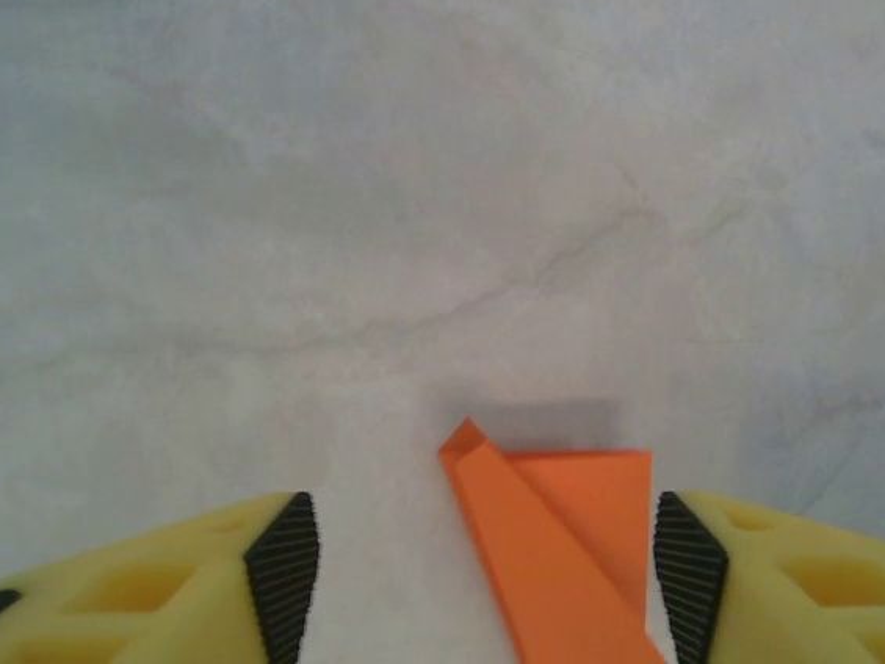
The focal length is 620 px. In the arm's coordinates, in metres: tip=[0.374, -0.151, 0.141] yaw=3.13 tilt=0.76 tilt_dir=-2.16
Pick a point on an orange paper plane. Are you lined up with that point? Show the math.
Orange paper plane: at (556, 522)
Going straight down, the gripper lands at: (309, 453)
Offset right in the image ≈ 0.076 m
Offset up in the image ≈ -0.024 m
Image right, in the arm's axes = (cos(yaw), sin(yaw)) = (cos(3.13), sin(3.13)) = (-1.000, 0.012)
Image up, in the arm's axes = (-sin(yaw), cos(yaw)) = (-0.012, -1.000)
Move = offset right · image right + offset up · image up = 0.076 · (-1.000, 0.012) + (-0.024) · (-0.012, -1.000) = (-0.076, 0.025) m
Goal = tip + move = (0.374, -0.151) + (-0.076, 0.025) = (0.298, -0.126) m
Length of the move = √((-0.076)² + 0.025²) = 0.080 m
Lined up (within 0.02 m)? 0.080 ≥ 0.02, so no
